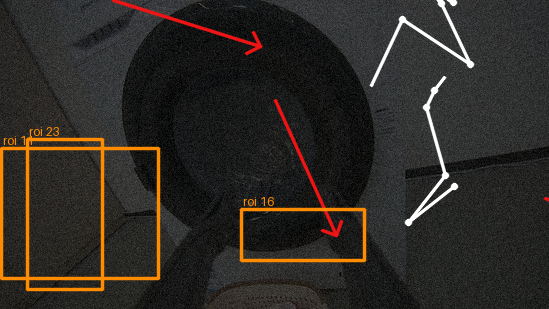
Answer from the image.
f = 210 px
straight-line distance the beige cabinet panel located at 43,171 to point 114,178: 35cm
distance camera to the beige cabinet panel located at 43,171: 108cm
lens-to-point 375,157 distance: 39cm
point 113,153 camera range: 125cm
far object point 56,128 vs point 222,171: point 56,128
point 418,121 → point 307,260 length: 76cm
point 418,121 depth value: 87cm
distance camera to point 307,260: 55cm
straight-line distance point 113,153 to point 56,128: 34cm
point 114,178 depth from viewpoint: 135cm
